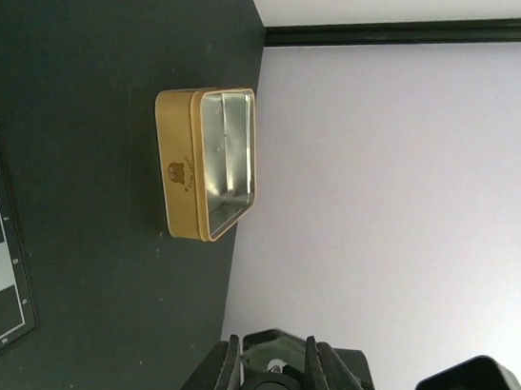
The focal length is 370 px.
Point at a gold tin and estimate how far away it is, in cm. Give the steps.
Location: (194, 114)
Edges: (204, 89), (208, 240)
Apparent span = √((208 - 204)² + (240 - 89)²) = 151 px
True span ≈ 17.6 cm
Distance from the camera = focal length × true span / apparent span = 370 × 17.6 / 151 = 43.1 cm
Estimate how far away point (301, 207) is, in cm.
73.9
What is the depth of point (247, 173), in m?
0.61
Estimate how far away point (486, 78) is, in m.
0.69
